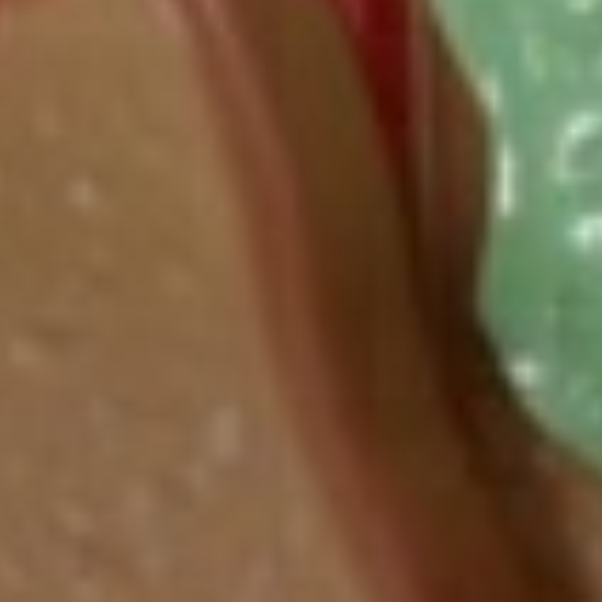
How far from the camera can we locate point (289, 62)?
0.405 ft

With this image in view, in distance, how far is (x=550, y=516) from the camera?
0.133 m

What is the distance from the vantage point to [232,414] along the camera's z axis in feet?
0.421

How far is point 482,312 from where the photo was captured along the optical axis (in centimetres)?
13.0

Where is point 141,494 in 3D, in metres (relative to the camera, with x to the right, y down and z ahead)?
(-0.013, 0.015, 0.136)

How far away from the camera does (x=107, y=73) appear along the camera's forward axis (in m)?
0.127

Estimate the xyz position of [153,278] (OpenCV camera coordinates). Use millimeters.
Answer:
(-11, -2, 130)

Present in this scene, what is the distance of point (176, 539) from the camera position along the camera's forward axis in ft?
0.443

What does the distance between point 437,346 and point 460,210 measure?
1.1 cm

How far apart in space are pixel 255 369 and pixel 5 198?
0.027 meters

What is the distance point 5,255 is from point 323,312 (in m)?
0.030

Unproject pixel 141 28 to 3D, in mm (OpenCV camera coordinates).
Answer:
(-12, -20, 124)

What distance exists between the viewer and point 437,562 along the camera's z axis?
126 millimetres

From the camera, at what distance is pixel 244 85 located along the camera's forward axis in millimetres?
122

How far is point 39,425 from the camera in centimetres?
14.1

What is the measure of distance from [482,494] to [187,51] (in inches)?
1.59

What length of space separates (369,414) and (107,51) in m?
0.033

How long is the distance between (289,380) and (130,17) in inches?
1.14
